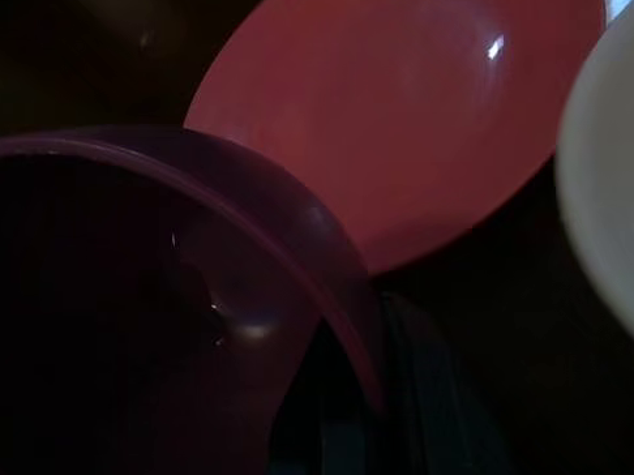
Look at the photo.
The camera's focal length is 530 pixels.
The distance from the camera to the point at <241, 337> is 15.5 cm.
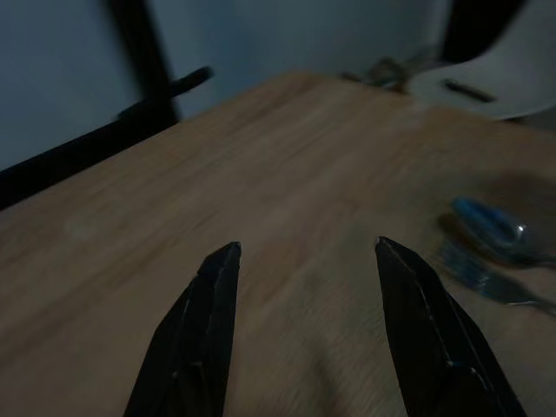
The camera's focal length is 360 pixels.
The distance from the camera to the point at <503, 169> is 32.5 cm.
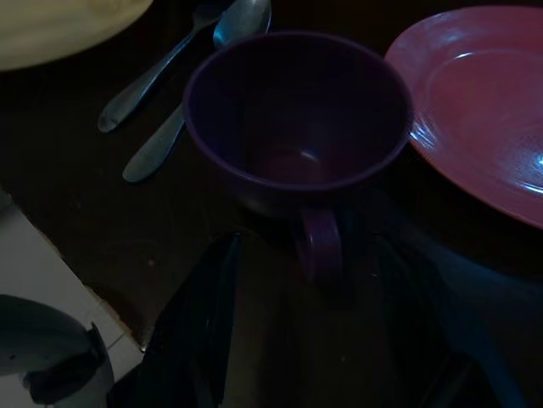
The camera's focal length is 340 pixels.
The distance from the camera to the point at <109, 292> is 16.9 cm.
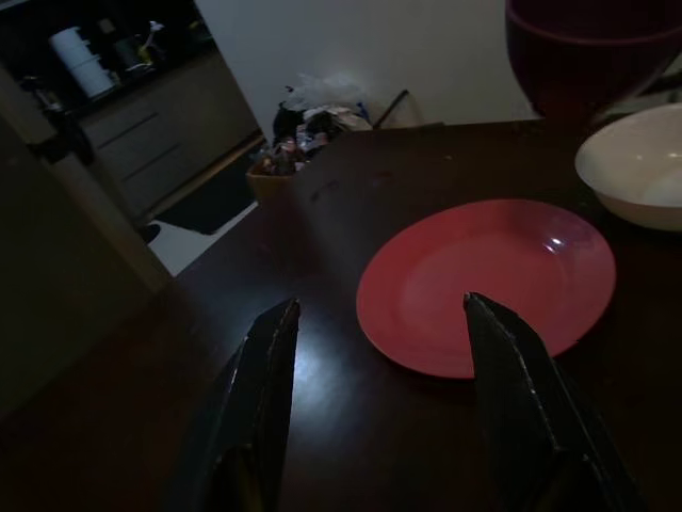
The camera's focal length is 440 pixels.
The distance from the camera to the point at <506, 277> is 36.8 cm.
